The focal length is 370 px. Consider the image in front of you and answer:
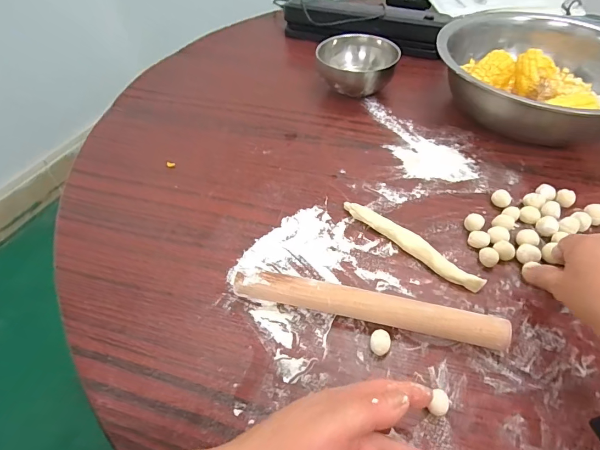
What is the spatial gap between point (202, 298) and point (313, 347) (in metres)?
0.124

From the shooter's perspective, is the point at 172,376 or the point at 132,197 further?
the point at 132,197

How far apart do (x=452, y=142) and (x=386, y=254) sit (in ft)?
0.795

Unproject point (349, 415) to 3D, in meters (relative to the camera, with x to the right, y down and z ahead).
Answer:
(0.028, 0.107, 0.209)

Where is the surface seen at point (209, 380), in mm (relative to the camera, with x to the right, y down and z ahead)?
(-76, 134, 327)

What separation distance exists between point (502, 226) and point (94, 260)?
0.454m

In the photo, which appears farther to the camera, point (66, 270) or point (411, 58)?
point (411, 58)

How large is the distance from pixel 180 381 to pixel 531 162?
1.668 ft

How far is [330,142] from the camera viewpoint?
0.550 m

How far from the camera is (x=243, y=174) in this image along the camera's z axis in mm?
512

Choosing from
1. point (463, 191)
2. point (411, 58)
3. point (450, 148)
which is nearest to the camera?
point (463, 191)

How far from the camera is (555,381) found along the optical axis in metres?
0.307

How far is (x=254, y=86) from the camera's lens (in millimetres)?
692

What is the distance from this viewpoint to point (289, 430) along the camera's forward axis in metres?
0.203

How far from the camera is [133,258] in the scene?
0.429m

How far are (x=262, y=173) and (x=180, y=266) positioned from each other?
0.555 ft

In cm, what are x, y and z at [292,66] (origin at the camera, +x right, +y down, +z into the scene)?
(-1.4, -31.6, 74.7)

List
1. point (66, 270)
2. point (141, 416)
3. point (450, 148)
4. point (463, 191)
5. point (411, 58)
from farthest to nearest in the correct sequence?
point (411, 58) → point (450, 148) → point (463, 191) → point (66, 270) → point (141, 416)

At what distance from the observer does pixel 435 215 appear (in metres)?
0.440

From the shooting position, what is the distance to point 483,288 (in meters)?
0.369

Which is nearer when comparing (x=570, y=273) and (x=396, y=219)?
(x=570, y=273)

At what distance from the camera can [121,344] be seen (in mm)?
357

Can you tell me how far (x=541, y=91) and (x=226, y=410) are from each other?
564 millimetres
